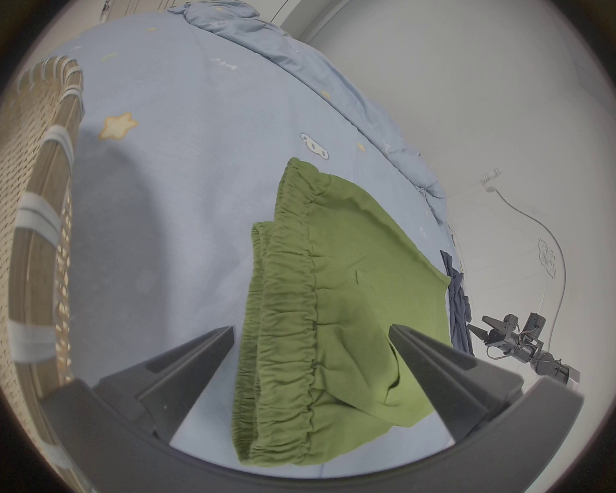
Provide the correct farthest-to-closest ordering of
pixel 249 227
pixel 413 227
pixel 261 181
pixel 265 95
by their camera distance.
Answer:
pixel 413 227
pixel 265 95
pixel 261 181
pixel 249 227

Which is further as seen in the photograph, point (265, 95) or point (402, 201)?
point (402, 201)

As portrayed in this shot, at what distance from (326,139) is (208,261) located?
263 mm

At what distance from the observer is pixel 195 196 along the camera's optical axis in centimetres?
10.2

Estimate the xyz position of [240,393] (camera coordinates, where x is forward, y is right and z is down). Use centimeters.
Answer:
(7.4, -4.0, 8.5)

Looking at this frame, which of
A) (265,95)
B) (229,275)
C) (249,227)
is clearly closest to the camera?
(229,275)

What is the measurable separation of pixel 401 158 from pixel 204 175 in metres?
0.61

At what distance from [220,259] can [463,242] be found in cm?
131.6

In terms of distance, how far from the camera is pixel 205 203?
4.15 inches

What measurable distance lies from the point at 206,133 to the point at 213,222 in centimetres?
9.2

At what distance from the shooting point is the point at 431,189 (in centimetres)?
67.2

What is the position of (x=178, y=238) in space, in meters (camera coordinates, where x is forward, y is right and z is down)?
(0.088, -0.080, -0.005)

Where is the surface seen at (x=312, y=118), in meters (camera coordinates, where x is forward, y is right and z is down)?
(0.256, 0.007, -0.227)

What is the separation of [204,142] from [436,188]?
92.5 cm

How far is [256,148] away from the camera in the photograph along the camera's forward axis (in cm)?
15.2

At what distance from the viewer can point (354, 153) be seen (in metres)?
0.30

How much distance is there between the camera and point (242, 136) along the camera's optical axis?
14.6 centimetres

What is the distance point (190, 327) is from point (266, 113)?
244mm

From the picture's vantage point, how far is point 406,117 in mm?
1066

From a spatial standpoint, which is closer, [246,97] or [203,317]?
[203,317]

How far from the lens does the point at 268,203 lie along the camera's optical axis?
5.47 inches

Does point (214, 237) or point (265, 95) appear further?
point (265, 95)

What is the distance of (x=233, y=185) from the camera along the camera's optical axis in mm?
124
